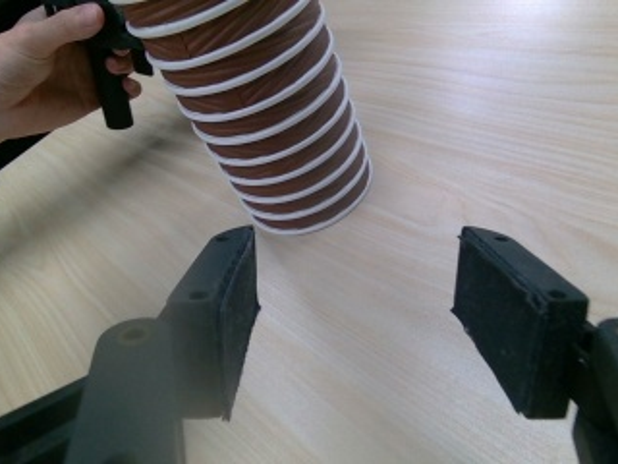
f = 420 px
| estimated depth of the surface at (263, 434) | 18.5 cm |
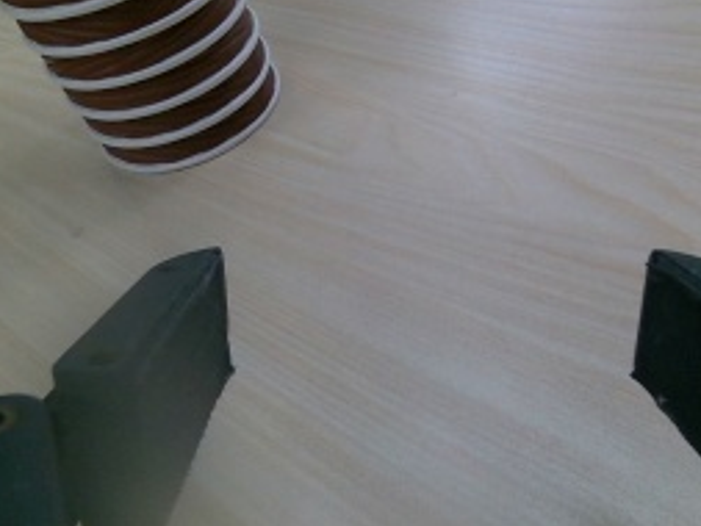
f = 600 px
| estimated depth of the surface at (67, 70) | 22.7 cm |
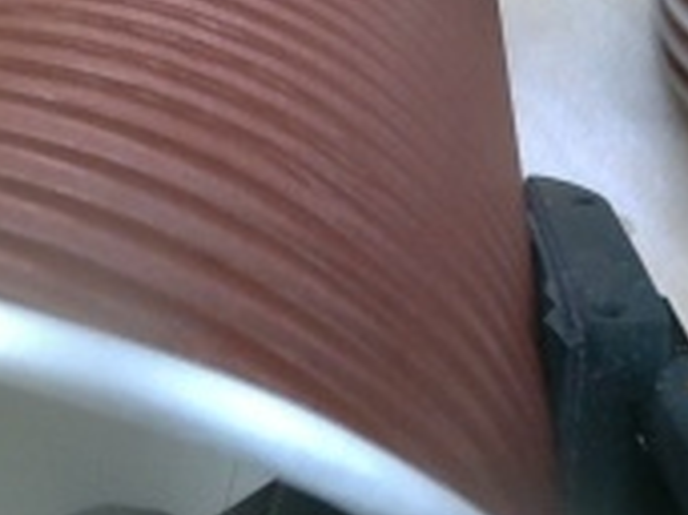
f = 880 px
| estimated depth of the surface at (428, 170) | 7.9 cm |
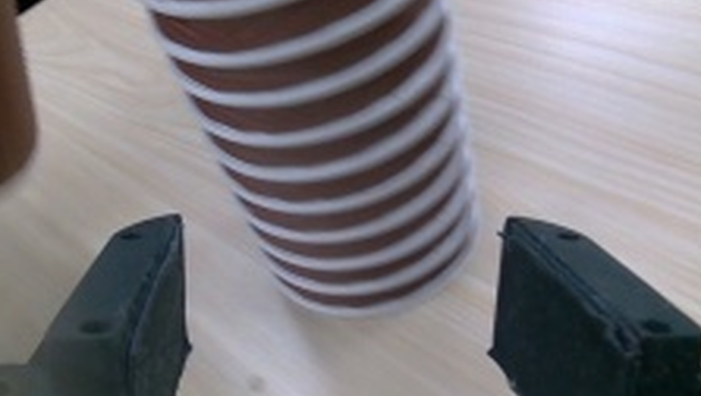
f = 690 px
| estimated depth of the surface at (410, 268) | 24.0 cm |
